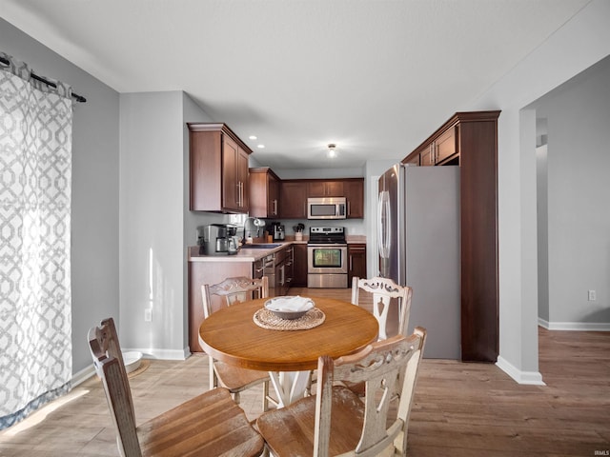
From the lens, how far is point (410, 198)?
8.31 feet

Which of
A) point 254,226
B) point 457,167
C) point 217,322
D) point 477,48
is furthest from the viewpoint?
point 254,226

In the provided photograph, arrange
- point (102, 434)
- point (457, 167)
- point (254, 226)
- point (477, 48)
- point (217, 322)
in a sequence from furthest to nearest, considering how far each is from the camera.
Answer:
point (254, 226) → point (457, 167) → point (477, 48) → point (102, 434) → point (217, 322)

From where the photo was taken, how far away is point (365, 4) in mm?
1552

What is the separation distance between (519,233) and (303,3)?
7.39 feet

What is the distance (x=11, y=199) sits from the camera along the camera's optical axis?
1651mm

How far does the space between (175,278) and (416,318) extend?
2284mm

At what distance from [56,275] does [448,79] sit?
3.49 m

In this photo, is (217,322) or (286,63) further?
(286,63)

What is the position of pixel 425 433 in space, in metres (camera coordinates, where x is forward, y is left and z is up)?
(1.59, -0.72, -1.22)

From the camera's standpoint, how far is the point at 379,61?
210 centimetres

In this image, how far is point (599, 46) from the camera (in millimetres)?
1504

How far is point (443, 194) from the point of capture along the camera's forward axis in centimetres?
250

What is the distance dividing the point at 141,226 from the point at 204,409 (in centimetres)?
198

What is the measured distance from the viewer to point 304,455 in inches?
34.9

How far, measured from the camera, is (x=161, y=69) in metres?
2.18

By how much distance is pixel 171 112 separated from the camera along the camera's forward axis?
2529 millimetres

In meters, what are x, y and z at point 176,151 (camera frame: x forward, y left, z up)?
(2.52, 1.21, 0.72)

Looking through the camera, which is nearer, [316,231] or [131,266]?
[131,266]

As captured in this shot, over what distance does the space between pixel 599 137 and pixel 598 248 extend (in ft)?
4.15

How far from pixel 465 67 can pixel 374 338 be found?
2311mm

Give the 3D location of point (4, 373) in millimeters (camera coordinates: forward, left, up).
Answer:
(1615, 1816, -878)
